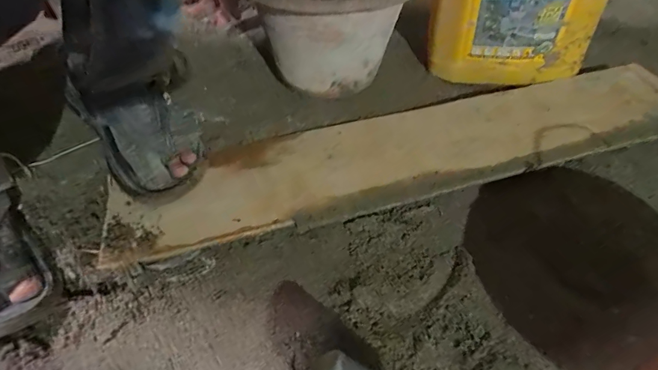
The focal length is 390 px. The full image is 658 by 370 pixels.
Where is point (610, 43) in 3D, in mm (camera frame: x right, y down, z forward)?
(629, -317, 839)

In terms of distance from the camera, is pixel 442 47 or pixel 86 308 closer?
pixel 86 308

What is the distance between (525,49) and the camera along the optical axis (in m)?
0.56

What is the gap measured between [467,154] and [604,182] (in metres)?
0.20

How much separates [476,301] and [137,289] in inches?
13.61

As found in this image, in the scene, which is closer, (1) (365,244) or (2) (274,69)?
(1) (365,244)

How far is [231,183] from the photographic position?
18.68 inches

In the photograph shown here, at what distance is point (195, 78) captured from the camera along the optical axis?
60.1 cm

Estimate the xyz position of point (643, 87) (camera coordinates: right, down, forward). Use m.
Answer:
(0.478, -0.147, 0.571)

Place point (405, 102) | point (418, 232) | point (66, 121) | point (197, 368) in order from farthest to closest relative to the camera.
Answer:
1. point (405, 102)
2. point (66, 121)
3. point (418, 232)
4. point (197, 368)

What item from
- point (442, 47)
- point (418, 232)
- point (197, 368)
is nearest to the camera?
point (197, 368)

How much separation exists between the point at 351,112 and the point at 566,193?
0.31 metres

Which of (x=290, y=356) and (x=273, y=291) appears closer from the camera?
(x=290, y=356)

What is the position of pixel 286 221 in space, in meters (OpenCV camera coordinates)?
(-0.047, 0.041, 0.438)

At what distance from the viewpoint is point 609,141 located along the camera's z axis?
0.50 m

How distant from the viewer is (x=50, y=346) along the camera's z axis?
36.3cm

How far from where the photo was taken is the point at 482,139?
0.51m

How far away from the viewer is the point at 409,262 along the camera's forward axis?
432 millimetres

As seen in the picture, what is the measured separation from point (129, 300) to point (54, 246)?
0.11m

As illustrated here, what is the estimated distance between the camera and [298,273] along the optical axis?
1.383 ft

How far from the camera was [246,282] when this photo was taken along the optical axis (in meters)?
0.42

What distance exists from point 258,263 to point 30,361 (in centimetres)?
21.2

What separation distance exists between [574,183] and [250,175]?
42.7 centimetres
